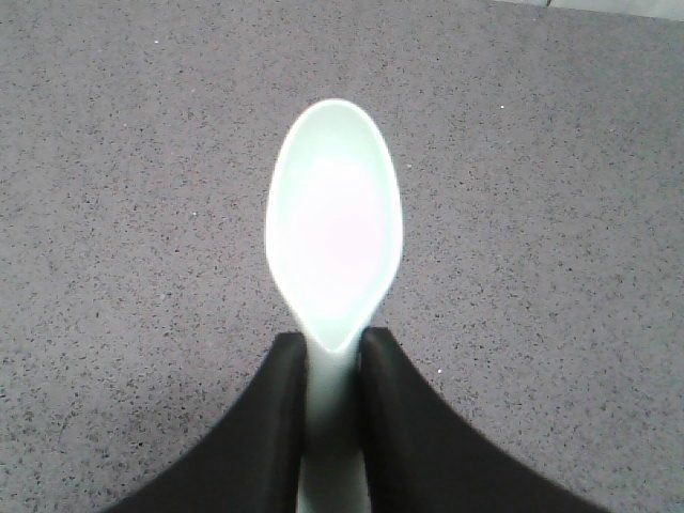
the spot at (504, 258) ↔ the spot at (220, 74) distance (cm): 31.6
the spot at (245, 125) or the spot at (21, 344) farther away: spot at (245, 125)
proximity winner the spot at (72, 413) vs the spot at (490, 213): spot at (72, 413)
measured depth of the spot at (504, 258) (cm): 44.8
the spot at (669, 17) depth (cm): 69.3
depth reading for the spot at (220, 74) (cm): 51.9
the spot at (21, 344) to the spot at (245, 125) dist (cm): 25.2
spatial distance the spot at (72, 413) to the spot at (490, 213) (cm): 35.7
